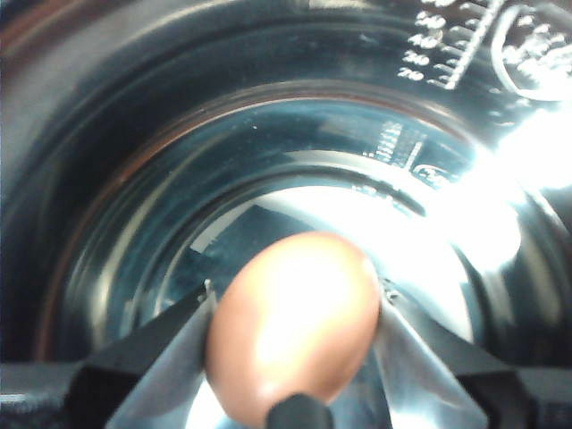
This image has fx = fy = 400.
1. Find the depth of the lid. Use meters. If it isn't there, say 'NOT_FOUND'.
NOT_FOUND
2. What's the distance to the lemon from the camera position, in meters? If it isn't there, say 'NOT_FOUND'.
NOT_FOUND
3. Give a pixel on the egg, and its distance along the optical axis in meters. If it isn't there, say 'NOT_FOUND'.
<290, 326>, 0.099 m
